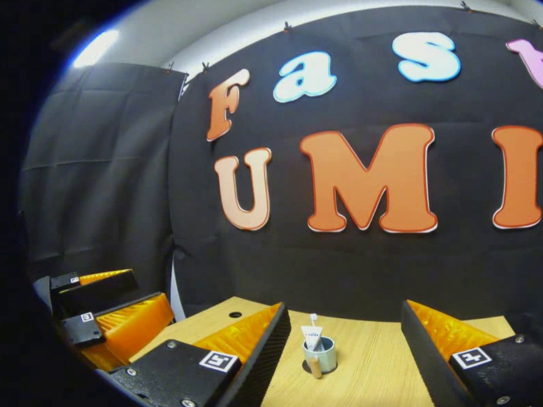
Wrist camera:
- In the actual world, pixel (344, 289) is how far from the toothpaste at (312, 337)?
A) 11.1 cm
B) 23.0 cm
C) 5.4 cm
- B)
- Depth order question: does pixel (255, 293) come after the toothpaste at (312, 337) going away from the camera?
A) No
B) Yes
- B)
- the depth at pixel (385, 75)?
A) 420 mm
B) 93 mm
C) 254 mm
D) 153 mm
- A)
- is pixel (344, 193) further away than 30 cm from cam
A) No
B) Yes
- B)
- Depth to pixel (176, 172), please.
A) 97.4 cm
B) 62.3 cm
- A)
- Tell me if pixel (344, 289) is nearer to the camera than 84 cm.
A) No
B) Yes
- B)
